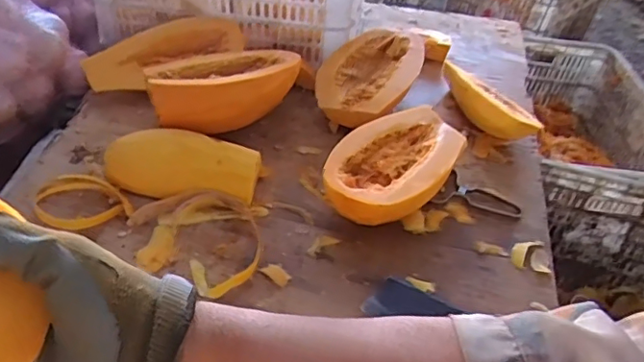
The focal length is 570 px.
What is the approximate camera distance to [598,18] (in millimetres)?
2221

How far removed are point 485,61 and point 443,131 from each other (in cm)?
43.4

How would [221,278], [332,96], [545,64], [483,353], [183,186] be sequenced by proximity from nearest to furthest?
[483,353] → [221,278] → [183,186] → [332,96] → [545,64]

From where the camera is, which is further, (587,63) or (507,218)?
(587,63)

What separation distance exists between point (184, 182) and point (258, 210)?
11.1cm

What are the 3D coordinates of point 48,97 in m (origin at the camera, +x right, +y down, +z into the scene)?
(-0.473, -0.144, 0.969)

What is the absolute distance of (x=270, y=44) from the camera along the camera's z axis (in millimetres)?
1065

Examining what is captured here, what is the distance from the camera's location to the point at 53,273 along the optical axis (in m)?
0.24

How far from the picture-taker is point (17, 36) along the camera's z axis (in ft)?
2.98

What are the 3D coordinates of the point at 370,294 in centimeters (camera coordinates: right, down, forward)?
(6.1, 14.4, 71.9)

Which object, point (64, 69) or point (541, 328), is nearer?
point (541, 328)

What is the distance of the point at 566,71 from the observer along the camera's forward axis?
1.48 metres

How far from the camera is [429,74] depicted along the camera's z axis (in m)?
1.18

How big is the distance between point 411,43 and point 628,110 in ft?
2.03

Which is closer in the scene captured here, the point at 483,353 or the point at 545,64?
the point at 483,353

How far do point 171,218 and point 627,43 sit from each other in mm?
1998

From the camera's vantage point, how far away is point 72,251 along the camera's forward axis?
9.74 inches

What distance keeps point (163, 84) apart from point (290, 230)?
0.929 ft

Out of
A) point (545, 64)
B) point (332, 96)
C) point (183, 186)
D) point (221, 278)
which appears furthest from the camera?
point (545, 64)

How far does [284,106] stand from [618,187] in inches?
22.95

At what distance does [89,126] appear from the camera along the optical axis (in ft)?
3.06

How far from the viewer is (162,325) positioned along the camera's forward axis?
251mm

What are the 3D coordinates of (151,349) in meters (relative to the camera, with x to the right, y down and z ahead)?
(-0.077, 0.076, 0.249)
